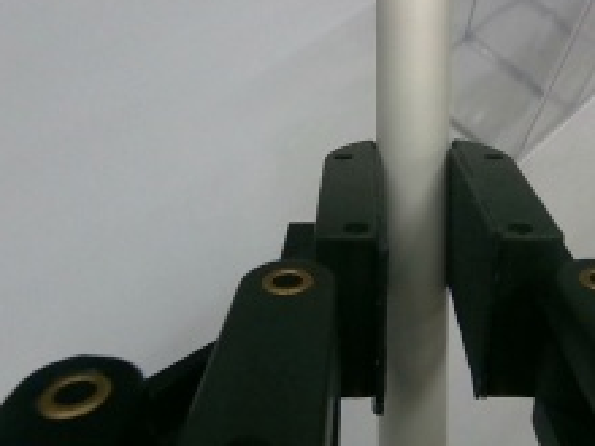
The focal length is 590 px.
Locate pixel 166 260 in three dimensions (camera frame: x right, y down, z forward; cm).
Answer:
(-4.6, 1.4, 21.8)

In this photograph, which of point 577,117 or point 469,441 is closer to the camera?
point 469,441

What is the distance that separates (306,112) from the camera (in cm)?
24.8

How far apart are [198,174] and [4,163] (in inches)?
3.02

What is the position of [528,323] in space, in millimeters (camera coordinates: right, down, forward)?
(31, 13, 74)

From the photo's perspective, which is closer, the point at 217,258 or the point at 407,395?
the point at 407,395

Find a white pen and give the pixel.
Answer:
[412, 98]

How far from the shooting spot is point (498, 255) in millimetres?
74

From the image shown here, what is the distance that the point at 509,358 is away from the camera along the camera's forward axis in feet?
0.250

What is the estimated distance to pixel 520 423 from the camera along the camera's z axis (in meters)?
0.177

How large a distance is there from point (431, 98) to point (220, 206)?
0.444ft

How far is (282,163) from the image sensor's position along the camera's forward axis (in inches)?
9.28

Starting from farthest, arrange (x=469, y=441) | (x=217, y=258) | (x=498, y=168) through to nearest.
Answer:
(x=217, y=258), (x=469, y=441), (x=498, y=168)

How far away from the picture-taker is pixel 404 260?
111mm

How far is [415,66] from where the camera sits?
102 millimetres

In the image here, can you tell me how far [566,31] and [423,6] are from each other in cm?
9.1

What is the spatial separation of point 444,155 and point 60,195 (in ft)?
0.566

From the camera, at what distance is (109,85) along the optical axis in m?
0.262
